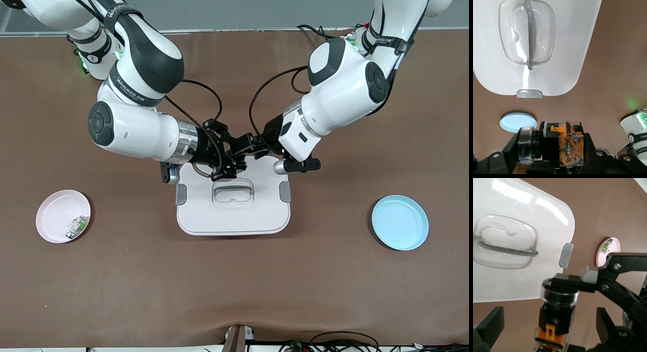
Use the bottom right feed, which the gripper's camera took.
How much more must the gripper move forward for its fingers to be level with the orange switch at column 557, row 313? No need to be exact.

Approx. 0.01 metres.

